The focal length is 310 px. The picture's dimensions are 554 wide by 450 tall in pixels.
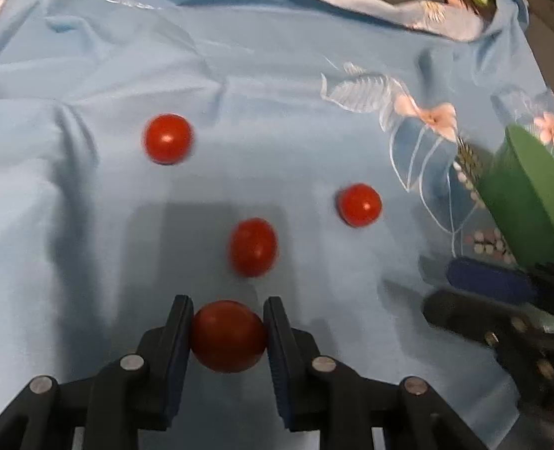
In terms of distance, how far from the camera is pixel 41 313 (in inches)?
3.52

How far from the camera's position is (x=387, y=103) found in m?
0.256

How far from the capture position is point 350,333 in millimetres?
155

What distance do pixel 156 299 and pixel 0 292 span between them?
84mm

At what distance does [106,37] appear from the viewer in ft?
0.745

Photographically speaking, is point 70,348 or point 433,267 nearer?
point 70,348

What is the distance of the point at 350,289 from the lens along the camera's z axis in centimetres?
17.0

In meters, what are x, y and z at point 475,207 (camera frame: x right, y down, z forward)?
(0.154, -0.013, 0.198)

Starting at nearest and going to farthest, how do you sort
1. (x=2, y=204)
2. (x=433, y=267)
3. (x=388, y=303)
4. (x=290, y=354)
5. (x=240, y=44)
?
(x=290, y=354) < (x=2, y=204) < (x=388, y=303) < (x=433, y=267) < (x=240, y=44)

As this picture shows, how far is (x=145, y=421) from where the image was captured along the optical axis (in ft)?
0.195

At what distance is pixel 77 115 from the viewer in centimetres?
15.3

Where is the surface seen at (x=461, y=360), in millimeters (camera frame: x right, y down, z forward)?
(123, 85, 158)

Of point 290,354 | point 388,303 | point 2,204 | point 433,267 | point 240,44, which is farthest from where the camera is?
point 240,44

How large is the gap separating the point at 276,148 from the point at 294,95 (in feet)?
0.158

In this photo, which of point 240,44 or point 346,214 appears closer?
point 346,214

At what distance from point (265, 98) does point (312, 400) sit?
197mm

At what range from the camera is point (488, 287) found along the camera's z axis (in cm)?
14.1

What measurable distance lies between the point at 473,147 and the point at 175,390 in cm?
39.7

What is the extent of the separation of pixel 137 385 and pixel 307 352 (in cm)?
5.1

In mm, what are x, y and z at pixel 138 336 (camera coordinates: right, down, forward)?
(-62, 52, 124)

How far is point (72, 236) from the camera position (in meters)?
0.123

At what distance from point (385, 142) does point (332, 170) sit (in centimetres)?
7.3

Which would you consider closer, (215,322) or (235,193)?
(215,322)
